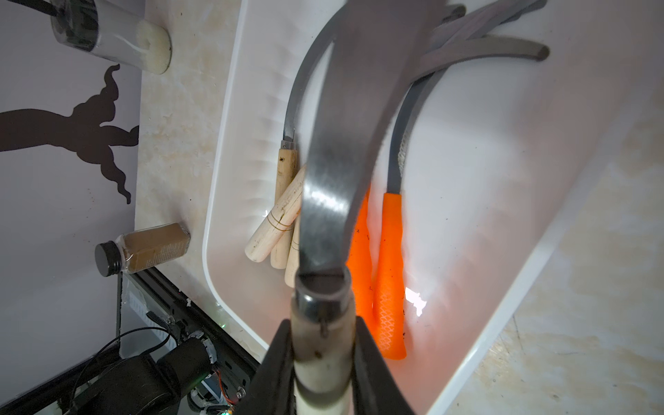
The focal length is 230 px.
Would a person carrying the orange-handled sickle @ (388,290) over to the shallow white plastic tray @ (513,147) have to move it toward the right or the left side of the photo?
right
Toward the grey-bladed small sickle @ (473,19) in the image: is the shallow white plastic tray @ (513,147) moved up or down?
up
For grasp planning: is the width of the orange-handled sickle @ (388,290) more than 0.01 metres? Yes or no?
yes
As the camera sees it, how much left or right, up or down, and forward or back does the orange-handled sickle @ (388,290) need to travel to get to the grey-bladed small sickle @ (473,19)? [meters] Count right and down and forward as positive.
(0.049, -0.201, -0.049)
